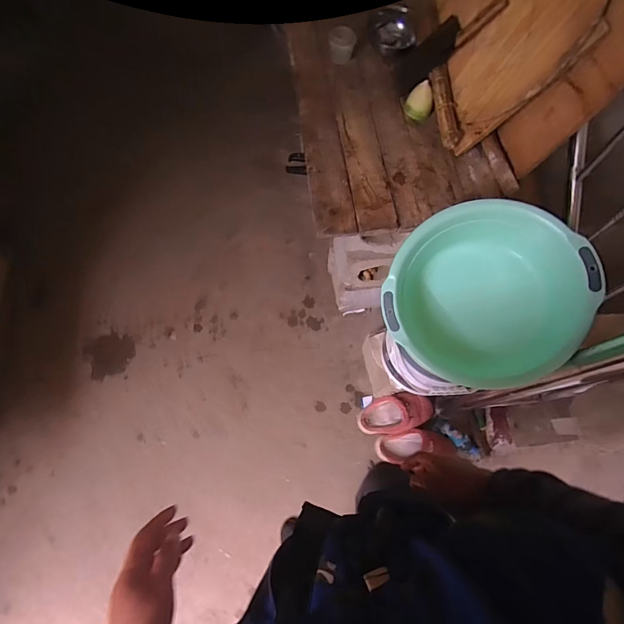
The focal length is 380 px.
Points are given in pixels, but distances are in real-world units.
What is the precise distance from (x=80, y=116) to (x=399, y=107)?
1616 millimetres

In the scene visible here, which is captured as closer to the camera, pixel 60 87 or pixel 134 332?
pixel 134 332

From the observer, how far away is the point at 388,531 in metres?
0.348

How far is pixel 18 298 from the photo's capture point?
1.444 m

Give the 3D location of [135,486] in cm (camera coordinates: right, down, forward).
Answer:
(-58.4, 57.8, 126.0)

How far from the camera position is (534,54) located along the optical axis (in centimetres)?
78.5

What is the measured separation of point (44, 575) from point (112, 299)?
2.990 feet

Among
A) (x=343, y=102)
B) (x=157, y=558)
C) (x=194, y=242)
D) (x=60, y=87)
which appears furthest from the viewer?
(x=60, y=87)

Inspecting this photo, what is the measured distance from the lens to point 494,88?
34.00 inches

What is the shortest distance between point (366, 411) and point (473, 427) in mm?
371

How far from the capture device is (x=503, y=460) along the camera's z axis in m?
1.315

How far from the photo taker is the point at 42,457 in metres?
1.265

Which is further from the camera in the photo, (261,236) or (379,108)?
(261,236)

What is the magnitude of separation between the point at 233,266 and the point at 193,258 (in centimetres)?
16.5

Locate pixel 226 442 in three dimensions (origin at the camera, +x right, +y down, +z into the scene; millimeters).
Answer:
(-291, 442, 1294)

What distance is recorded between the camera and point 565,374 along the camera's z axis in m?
0.704

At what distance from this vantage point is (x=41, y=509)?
122.3 cm

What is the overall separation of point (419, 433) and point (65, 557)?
1.189m

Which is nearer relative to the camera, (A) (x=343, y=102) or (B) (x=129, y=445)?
(A) (x=343, y=102)

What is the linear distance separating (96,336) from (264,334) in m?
0.619

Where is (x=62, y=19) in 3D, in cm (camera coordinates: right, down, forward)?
(-109.8, -128.9, 168.2)

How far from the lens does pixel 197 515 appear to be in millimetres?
1206

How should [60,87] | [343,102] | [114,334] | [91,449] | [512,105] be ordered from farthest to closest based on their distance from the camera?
[60,87] → [114,334] → [91,449] → [343,102] → [512,105]
